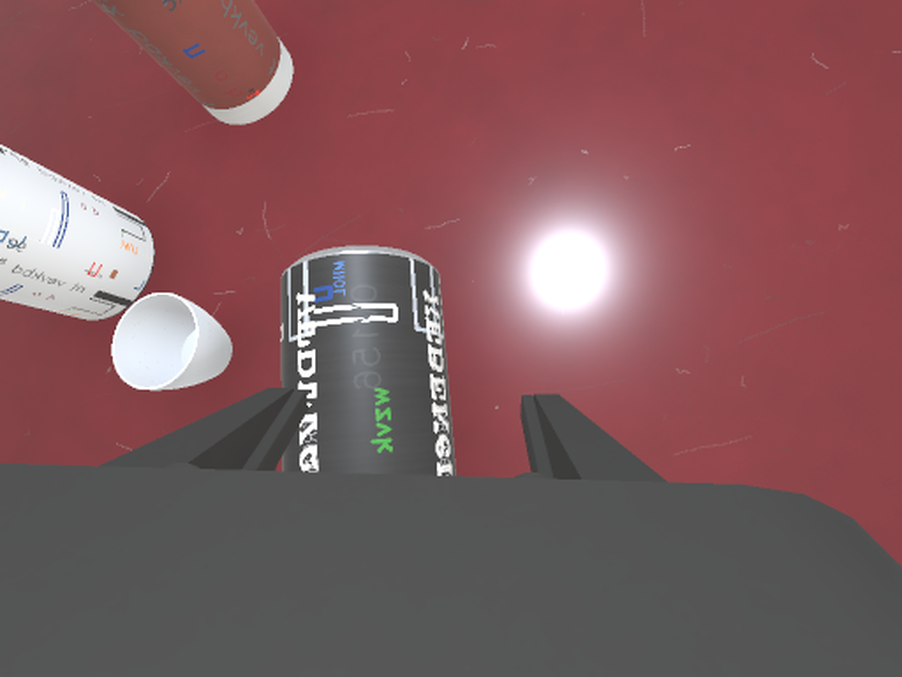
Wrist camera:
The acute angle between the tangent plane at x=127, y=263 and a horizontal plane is 90°.
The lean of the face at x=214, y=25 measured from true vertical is 0°.
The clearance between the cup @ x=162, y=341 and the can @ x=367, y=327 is 5.0 centimeters.
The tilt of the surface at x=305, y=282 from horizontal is 18°.
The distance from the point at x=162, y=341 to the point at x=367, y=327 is 15.8 centimeters.
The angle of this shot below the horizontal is 74°.
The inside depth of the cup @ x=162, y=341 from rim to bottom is 3.6 centimeters.
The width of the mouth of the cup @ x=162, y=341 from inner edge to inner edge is 4.9 centimeters.
